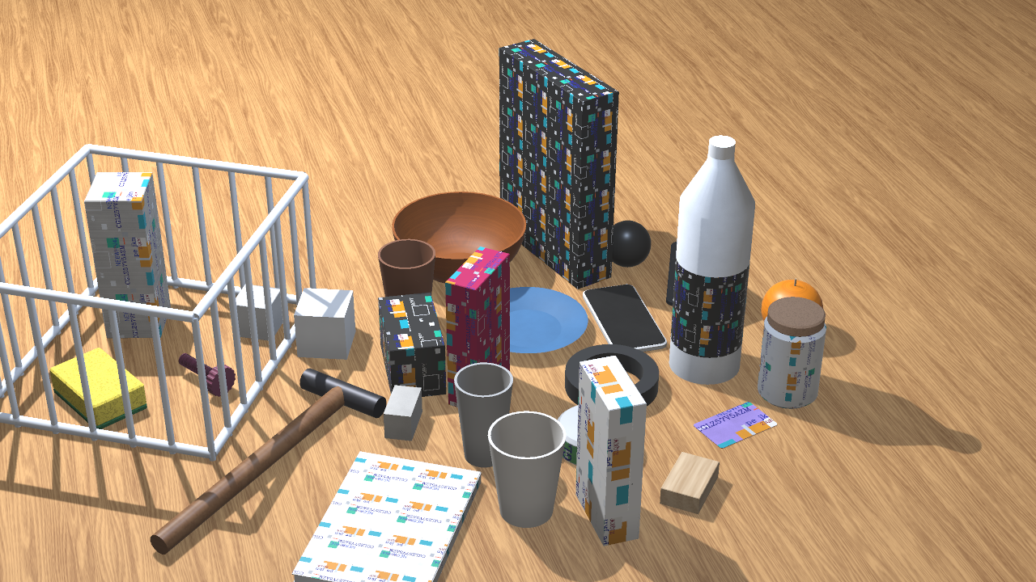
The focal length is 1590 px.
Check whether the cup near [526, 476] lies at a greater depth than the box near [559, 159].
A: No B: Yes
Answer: A
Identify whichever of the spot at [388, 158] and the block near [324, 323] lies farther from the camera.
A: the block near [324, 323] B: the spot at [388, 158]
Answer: B
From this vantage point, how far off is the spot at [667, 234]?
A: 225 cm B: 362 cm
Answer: A
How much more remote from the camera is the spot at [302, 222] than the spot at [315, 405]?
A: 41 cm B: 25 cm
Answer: A
